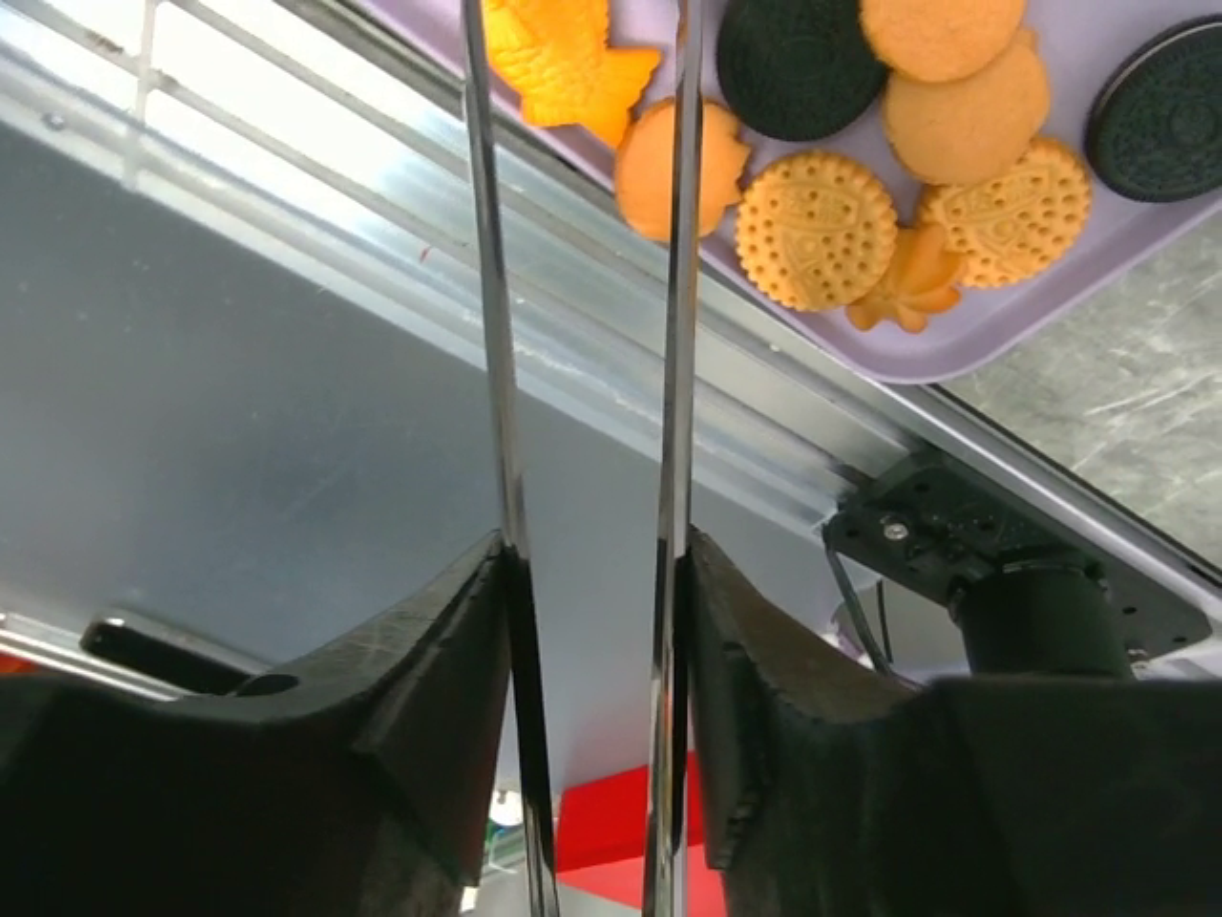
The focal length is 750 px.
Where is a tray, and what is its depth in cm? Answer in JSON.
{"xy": [1089, 39], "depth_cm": 19.3}
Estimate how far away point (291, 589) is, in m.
0.442
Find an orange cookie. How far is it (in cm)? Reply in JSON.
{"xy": [961, 132], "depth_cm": 19.6}
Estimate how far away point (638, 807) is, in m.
0.560
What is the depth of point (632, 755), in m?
0.568
